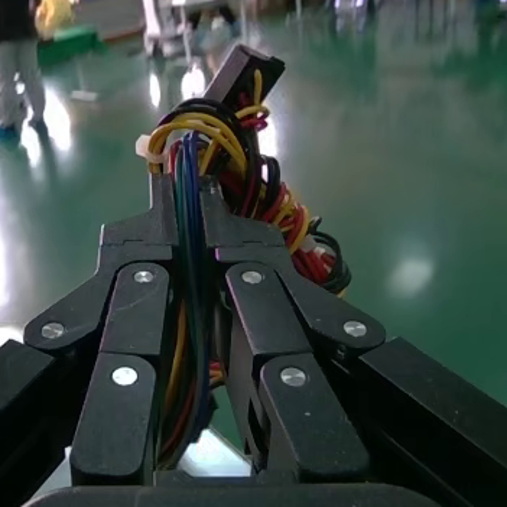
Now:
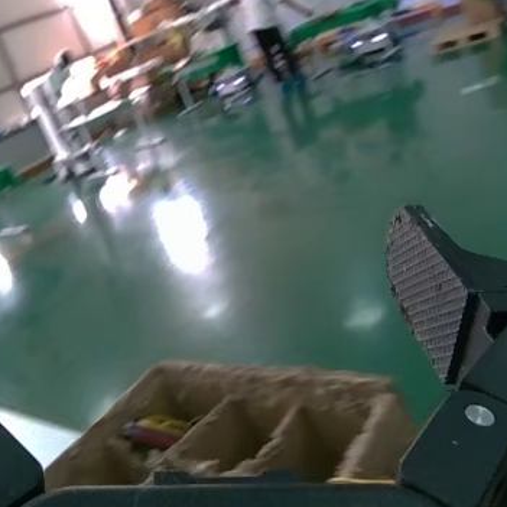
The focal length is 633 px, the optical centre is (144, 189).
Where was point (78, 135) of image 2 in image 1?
[175, 13]
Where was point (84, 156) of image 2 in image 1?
[177, 38]
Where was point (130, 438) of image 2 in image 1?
out of view
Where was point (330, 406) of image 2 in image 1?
out of view
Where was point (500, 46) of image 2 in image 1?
out of view
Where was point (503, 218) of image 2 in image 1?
out of view
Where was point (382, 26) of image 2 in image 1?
out of view
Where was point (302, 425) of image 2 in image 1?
out of view
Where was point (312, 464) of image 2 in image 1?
out of view
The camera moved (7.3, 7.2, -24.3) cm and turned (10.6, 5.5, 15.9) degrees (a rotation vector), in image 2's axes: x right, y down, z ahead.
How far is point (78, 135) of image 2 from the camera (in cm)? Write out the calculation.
Match in image 1: (175, 13)
Lens distortion: small
Without the rotation = (175, 13) rotated by (-10.6, -5.5, -15.9) degrees = (83, 139)
Parallax in x = 83 − 78 = 5 px, too small to triangulate
Estimated depth ≈ 695.7 cm
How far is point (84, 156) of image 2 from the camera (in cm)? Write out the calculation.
Match in image 1: (177, 38)
Lens distortion: small
Without the rotation = (177, 38) rotated by (-10.6, -5.5, -15.9) degrees = (91, 161)
Parallax in x = 91 − 84 = 7 px, too small to triangulate
Estimated depth ≈ 705.3 cm
